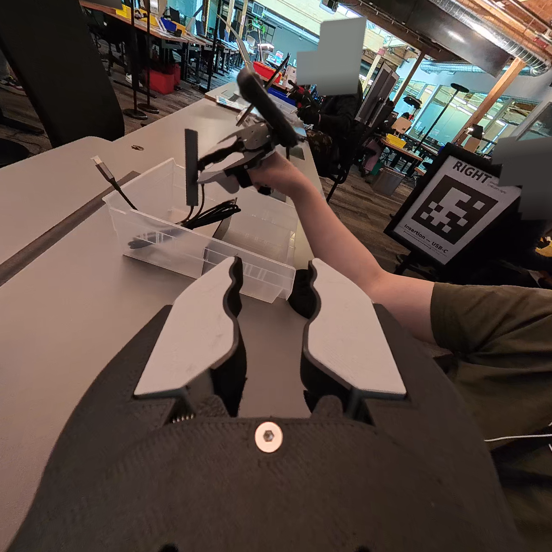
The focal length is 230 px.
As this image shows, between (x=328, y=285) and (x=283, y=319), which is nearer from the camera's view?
(x=328, y=285)

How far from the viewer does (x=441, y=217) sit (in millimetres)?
715

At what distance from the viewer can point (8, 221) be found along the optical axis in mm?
350

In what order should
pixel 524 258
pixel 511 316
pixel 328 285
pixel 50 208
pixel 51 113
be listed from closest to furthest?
pixel 328 285 → pixel 511 316 → pixel 50 208 → pixel 51 113 → pixel 524 258

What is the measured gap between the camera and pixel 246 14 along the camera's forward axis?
4.91 m

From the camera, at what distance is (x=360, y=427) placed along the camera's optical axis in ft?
0.17

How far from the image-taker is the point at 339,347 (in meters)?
0.07

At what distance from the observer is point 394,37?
4972 millimetres

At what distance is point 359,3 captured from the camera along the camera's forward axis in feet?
15.54

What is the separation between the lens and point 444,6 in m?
4.04

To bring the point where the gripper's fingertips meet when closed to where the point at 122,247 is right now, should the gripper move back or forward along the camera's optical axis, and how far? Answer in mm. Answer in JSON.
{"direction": "forward", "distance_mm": 225}

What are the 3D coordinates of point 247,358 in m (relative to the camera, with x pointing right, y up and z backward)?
(-0.040, -0.117, -0.331)

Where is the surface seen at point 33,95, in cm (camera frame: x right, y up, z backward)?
(-61.1, 45.5, -58.3)

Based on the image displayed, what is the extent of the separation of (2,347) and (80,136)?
2.579 feet

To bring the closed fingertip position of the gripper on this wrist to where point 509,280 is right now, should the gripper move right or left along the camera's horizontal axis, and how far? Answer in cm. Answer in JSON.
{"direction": "right", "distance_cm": 104.5}

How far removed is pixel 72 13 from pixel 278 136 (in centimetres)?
92.8

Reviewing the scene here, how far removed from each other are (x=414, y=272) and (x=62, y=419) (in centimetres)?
246.7

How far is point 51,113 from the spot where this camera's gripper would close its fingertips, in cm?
88.8

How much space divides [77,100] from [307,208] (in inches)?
33.45

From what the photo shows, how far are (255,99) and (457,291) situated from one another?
0.42 meters

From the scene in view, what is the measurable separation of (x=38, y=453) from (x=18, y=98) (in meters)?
3.21

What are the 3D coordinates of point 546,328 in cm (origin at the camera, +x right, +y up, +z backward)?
(34.0, -6.6, -29.1)

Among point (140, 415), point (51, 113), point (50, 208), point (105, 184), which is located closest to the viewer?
point (140, 415)

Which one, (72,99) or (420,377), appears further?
(72,99)

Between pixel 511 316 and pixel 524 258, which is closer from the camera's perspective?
pixel 511 316

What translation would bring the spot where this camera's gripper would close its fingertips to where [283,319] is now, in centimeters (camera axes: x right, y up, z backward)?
(1.4, -8.5, -26.0)

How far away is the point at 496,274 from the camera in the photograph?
1013 millimetres
